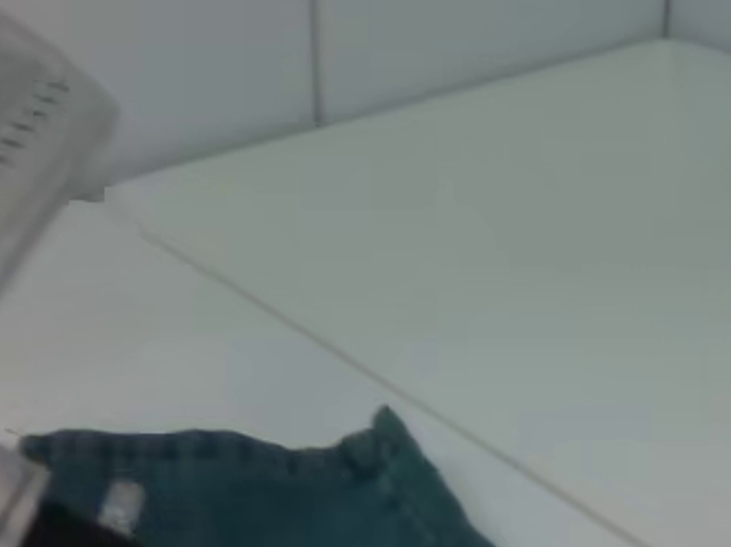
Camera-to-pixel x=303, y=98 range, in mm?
998
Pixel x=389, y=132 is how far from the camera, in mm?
1005
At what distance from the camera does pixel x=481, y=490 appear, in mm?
590
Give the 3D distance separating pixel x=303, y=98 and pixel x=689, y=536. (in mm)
534
